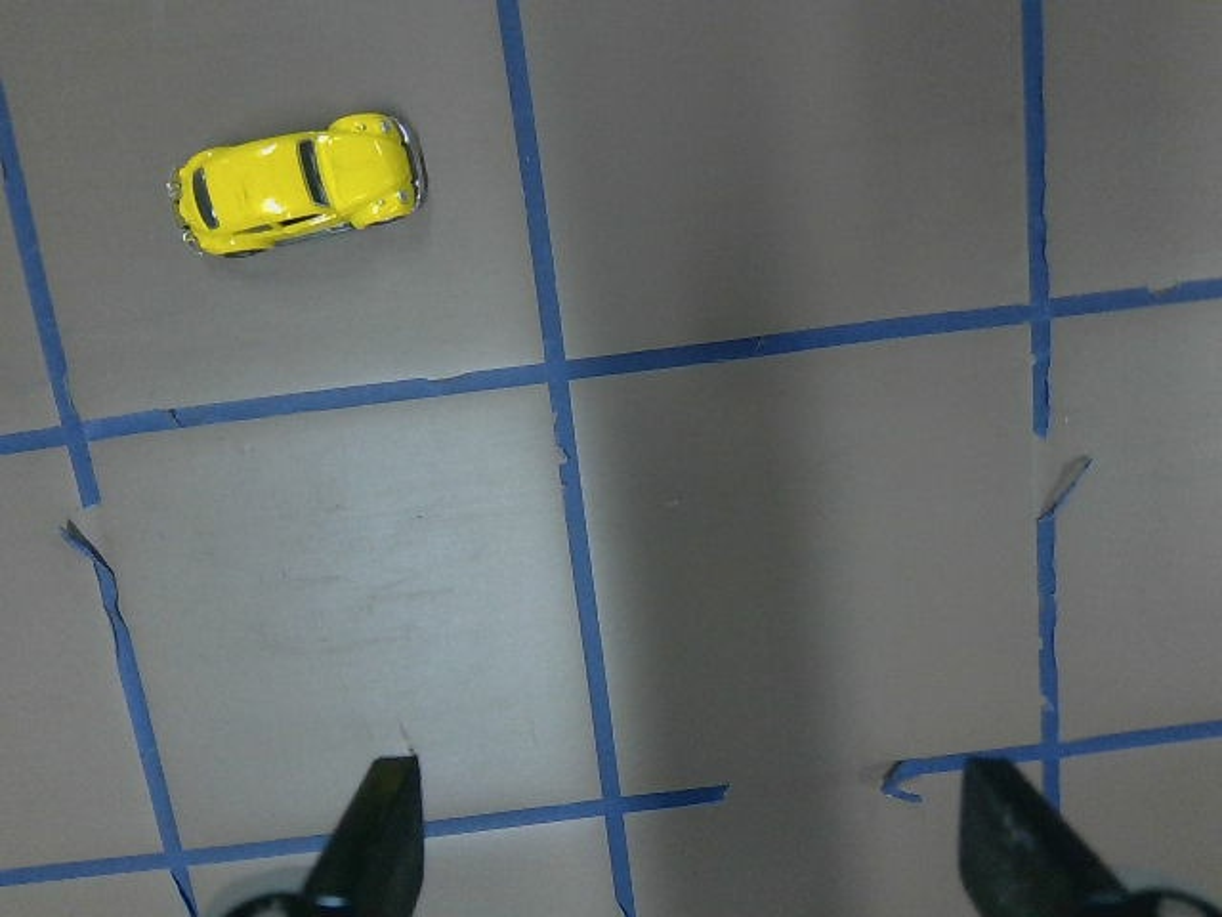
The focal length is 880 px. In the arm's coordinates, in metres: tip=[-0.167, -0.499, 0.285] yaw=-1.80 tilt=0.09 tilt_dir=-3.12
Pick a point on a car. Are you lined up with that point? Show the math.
Car: pixel (249, 199)
Where the gripper would land: (628, 466)
Offset right in the picture: about -0.168 m
Offset up in the picture: about 0.128 m
Picture right, in the arm's axes = (cos(yaw), sin(yaw)) = (cos(-1.80), sin(-1.80)) = (-0.227, -0.974)
Picture up, in the arm's axes = (-sin(yaw), cos(yaw)) = (0.974, -0.227)
Move = offset right * picture right + offset up * picture up = -0.168 * (-0.227, -0.974) + 0.128 * (0.974, -0.227) = (0.163, 0.135) m
Target = tip + move = (-0.167, -0.499) + (0.163, 0.135) = (-0.004, -0.364) m
Length of the move = sqrt(0.163^2 + 0.135^2) = 0.212 m
Lined up (within 0.02 m)? 0.212 >= 0.02, so no
